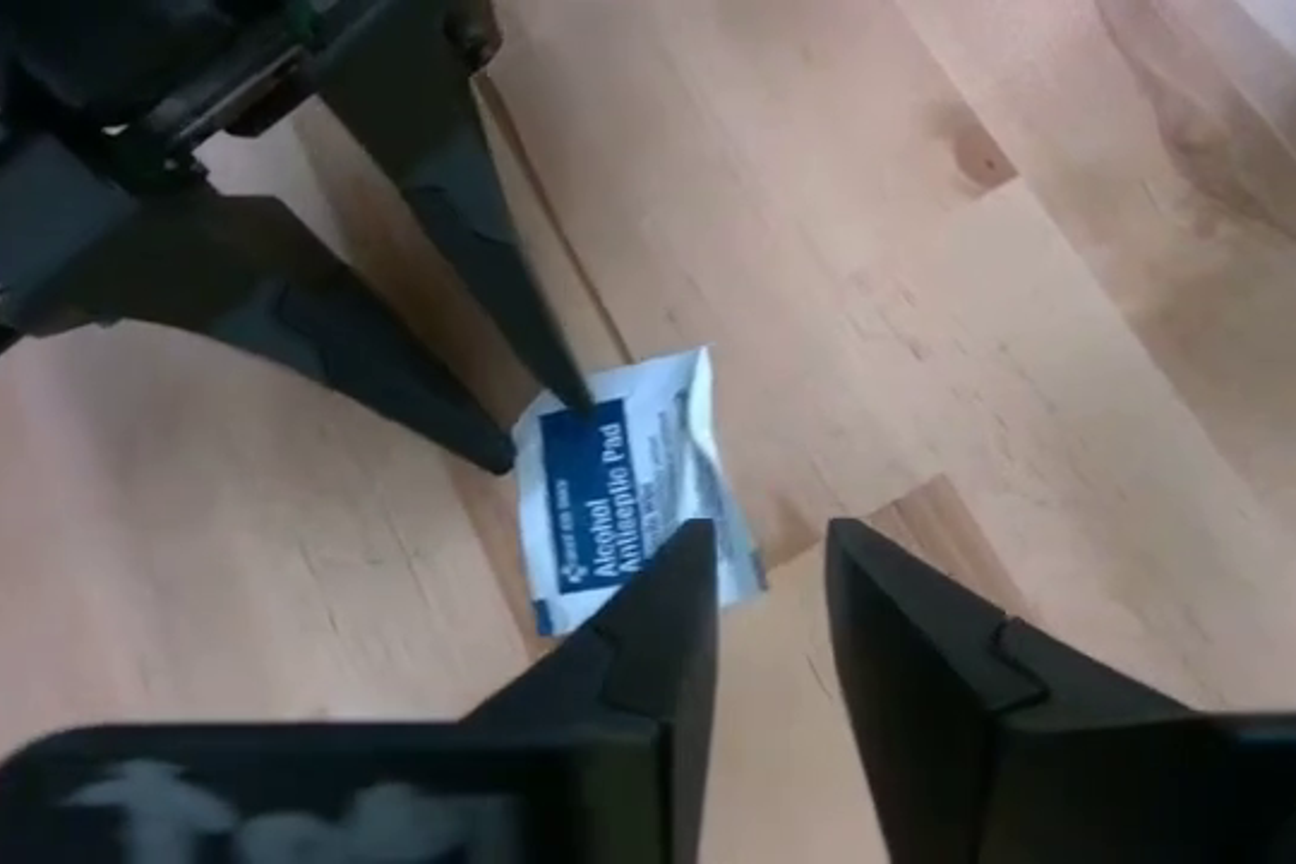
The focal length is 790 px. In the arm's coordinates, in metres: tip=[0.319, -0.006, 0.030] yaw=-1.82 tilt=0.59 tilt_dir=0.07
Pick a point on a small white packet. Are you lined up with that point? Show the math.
Small white packet: pixel (618, 469)
Going straight down, the gripper lands at: (813, 570)
Error right in the picture ≈ -0.038 m
Error up in the picture ≈ 0.020 m
Picture right, in the arm's axes = (cos(yaw), sin(yaw)) = (cos(-1.82), sin(-1.82)) = (-0.247, -0.969)
Picture up, in the arm's axes = (-sin(yaw), cos(yaw)) = (0.969, -0.247)
Move = error right · picture right + error up · picture up = -0.038 · (-0.247, -0.969) + 0.020 · (0.969, -0.247) = (0.029, 0.032) m
New position = tip + move = (0.319, -0.006) + (0.029, 0.032) = (0.348, 0.026) m
Distance to move = √(0.029² + 0.032²) = 0.043 m
Lined up (within 0.02 m)? 0.043 ≥ 0.02, so no
